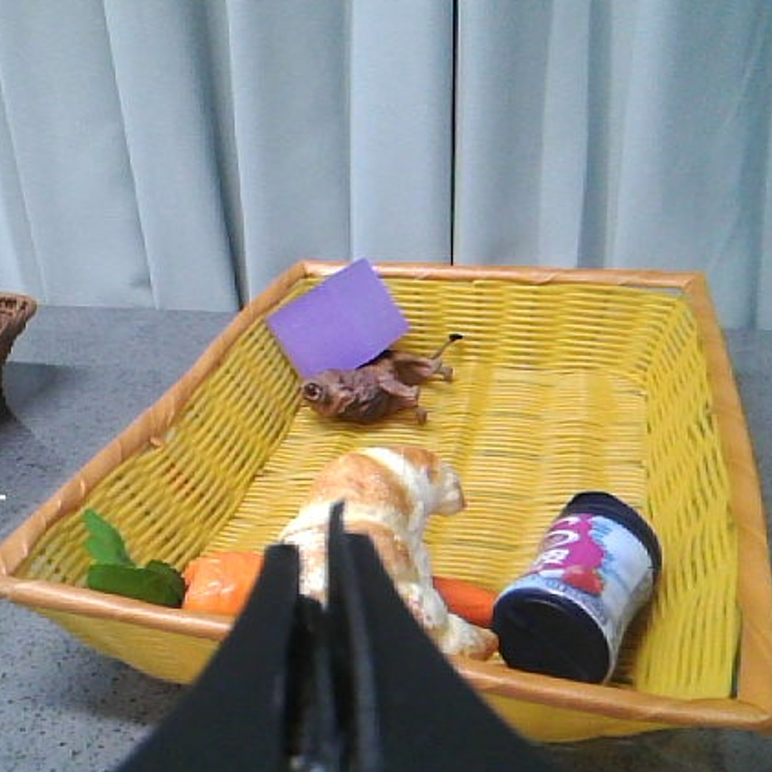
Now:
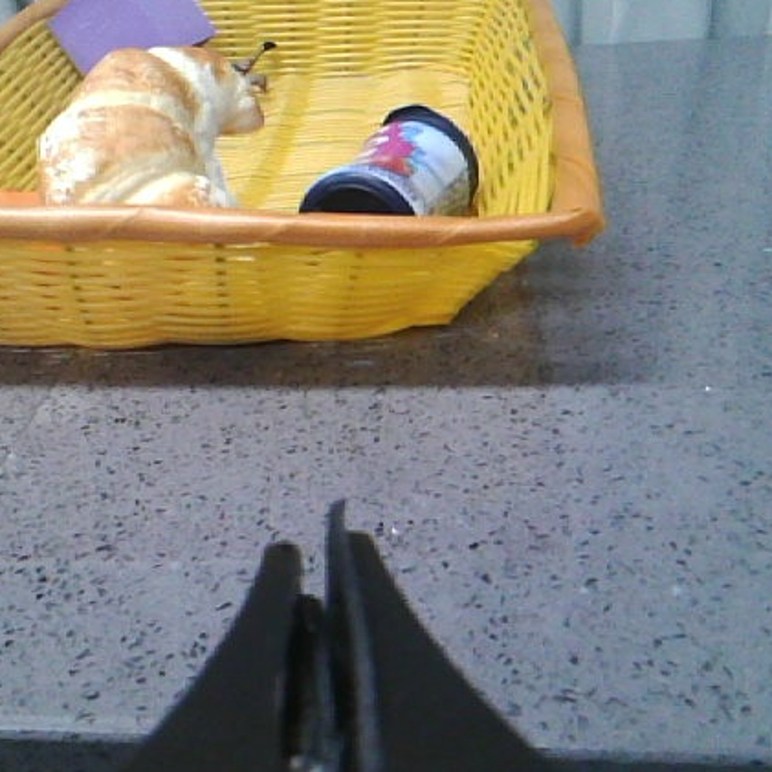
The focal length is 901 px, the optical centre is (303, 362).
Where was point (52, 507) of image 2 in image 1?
out of view
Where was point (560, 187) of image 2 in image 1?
[745, 662]
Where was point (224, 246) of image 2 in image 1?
hidden
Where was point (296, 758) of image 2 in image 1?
on the gripper
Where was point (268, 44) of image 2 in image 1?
[455, 336]
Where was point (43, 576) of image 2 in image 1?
out of view
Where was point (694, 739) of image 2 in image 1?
out of view
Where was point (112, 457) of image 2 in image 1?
out of view
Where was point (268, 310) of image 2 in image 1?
hidden
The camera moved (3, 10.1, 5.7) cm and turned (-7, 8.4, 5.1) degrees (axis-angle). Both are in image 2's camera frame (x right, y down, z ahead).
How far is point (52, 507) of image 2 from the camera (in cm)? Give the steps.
Match in image 1: out of view, so can't triangulate
Depth by eye ≈ 24.9 cm
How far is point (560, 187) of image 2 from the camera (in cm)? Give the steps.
Match in image 1: (745, 662)
Lens distortion: small
Corrected for the turn = (745, 662) rotated by (7, -8.4, -5.1) degrees = (599, 499)
Shift in y = 499 - 187 = 312 px
Pixels from centre = 499 - 362 = 137 px
Depth = (focal length * move down - pixels from centre * move ahead) / shift = (901 * 10.1 - 137 * 5.7) / 312 = (9100.1 - 780.9) / 312 = 8319.2 / 312 = 26.7 cm
